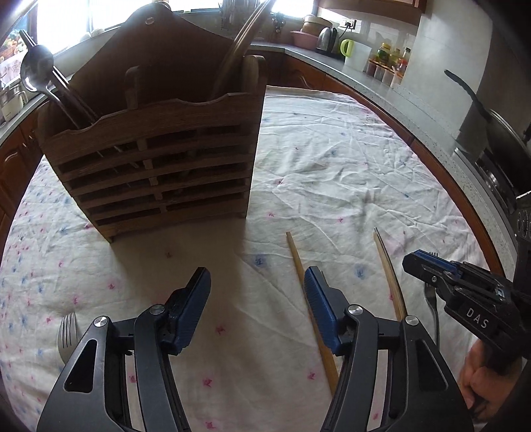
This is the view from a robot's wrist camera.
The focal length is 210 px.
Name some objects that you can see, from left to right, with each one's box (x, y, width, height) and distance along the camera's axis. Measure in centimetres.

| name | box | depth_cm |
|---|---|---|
| wooden utensil holder | [40, 55, 227, 187] | 11.6 |
| wooden chopstick | [286, 232, 53, 164] | 11.9 |
| glass jar | [366, 59, 11, 17] | 68.5 |
| wooden chopstick | [373, 227, 35, 94] | 14.3 |
| glass jar | [374, 65, 12, 16] | 65.5 |

